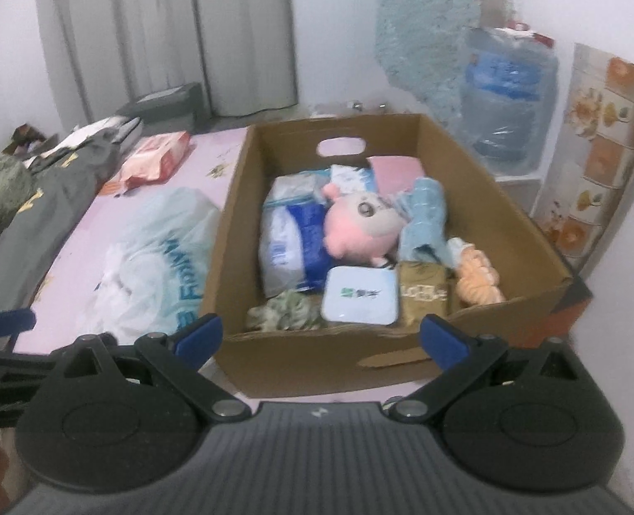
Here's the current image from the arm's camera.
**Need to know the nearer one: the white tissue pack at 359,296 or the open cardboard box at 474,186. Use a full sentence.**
Weighing the white tissue pack at 359,296 against the open cardboard box at 474,186 for camera distance, the nearer is the white tissue pack.

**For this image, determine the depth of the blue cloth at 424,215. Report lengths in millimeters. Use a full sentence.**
The blue cloth at 424,215 appears at a camera distance of 367mm.

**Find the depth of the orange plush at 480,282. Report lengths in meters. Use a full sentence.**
Relative to the camera, the orange plush at 480,282 sits at a depth of 0.293m.

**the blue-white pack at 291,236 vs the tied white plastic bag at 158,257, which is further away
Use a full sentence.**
As for the blue-white pack at 291,236 and the tied white plastic bag at 158,257, the farther away is the blue-white pack.

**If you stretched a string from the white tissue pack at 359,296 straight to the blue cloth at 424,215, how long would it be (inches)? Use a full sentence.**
The estimated distance from the blue cloth at 424,215 to the white tissue pack at 359,296 is 6.3in.

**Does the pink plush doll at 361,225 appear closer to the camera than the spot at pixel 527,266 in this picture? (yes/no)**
no

